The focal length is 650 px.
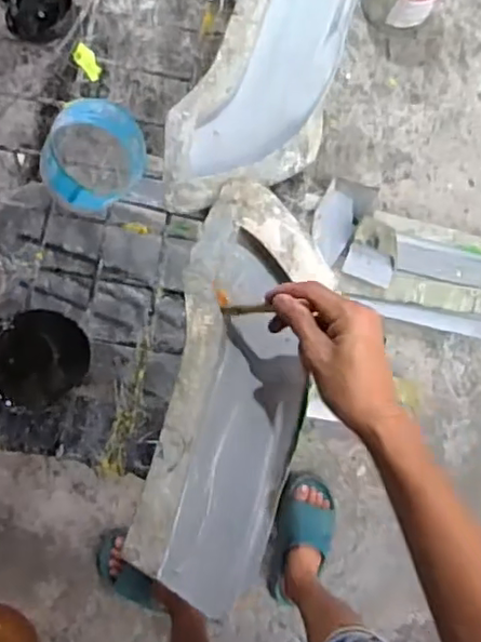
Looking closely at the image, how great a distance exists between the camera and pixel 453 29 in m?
1.56

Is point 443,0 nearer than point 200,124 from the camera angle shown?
No

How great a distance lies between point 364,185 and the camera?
4.695 feet

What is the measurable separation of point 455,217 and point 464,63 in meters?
0.39

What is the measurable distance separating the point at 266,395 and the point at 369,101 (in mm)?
1141

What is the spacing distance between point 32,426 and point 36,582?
953mm

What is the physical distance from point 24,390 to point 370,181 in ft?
3.75

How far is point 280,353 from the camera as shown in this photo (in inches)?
22.91

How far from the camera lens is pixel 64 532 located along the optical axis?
53.99 inches

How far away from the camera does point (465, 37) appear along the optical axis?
61.62 inches

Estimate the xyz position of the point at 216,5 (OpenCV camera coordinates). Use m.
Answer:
(-0.025, -0.331, 0.676)

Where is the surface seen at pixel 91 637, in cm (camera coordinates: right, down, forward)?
(-31.6, 66.7, 136.8)

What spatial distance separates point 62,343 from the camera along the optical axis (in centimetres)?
53.5

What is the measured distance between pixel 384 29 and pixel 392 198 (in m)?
0.42

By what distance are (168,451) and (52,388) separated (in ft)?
0.36

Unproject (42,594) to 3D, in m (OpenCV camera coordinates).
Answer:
(-0.416, 0.575, 1.358)

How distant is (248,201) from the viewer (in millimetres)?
604

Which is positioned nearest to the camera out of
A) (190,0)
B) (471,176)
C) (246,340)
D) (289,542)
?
(246,340)

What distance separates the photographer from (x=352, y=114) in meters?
1.51

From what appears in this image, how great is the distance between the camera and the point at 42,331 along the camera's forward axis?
1.757 ft

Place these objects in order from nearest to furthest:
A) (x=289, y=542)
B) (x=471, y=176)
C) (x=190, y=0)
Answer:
(x=190, y=0), (x=289, y=542), (x=471, y=176)

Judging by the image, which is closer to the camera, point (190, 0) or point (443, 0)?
point (190, 0)

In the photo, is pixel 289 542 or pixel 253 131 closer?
pixel 253 131
